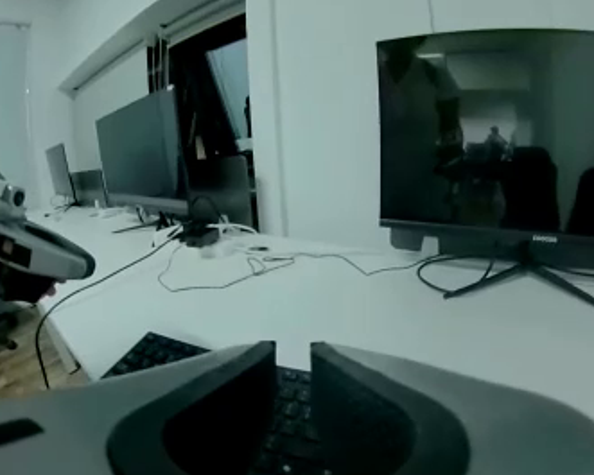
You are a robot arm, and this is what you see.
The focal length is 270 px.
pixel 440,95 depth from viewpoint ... 39.9 centimetres
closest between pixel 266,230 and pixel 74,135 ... pixel 266,230
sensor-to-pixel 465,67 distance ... 36.0 centimetres
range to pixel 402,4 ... 52.6 centimetres
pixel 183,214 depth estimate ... 74.8 centimetres
